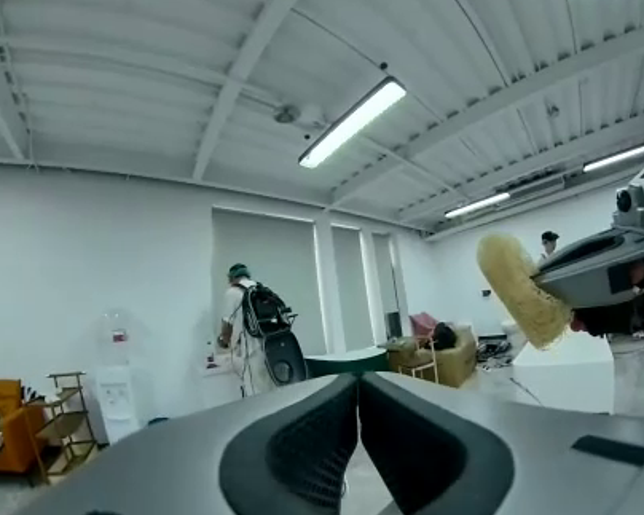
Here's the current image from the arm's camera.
> How long would a straight line from the spot at pixel (308, 172) to the spot at pixel (491, 195) be? (in metres) Answer in JSON.
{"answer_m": 2.97}
> Depth reading at the spot at pixel (491, 195)? (in metres) Answer in JSON.
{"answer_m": 3.28}
> camera to the spot at pixel (318, 209) distance pls
(in metres) Answer in JSON.
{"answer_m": 3.74}
> How far is the spot at pixel (494, 378) beyond the spot at pixel (435, 82) as seen from the camera? (in metres) Answer in JSON.
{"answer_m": 0.90}
> How far away does the spot at pixel (437, 290) sit from the point where this was shot? (in metres) Answer in JSON.
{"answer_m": 4.87}
> From the camera, how far is the spot at pixel (254, 243)? (in metres) Answer in JSON.
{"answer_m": 2.97}
